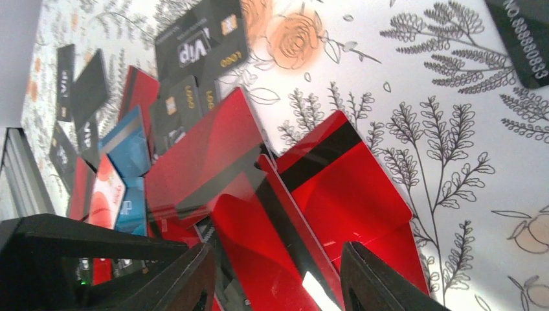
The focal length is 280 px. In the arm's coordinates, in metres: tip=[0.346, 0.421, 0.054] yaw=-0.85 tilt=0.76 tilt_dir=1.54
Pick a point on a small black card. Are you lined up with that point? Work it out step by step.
Small black card: pixel (63, 155)
Spot straight below the gripper: (328, 236)
Gap right in the picture ≈ -0.335 m
Gap up in the picture ≈ 0.049 m
Picture right, in the arm's axes = (cos(yaw), sin(yaw)) = (cos(-0.85), sin(-0.85)) = (0.660, -0.751)
Picture up, in the arm's axes = (-sin(yaw), cos(yaw)) = (0.751, 0.660)
Move = gap right × picture right + gap up × picture up = -0.335 × (0.660, -0.751) + 0.049 × (0.751, 0.660) = (-0.184, 0.284) m
New position = tip + move = (0.346, 0.421) + (-0.184, 0.284) = (0.162, 0.705) m
Length of the move = √((-0.184)² + 0.284²) = 0.338 m
Lined up (within 0.02 m)? 0.338 ≥ 0.02, so no
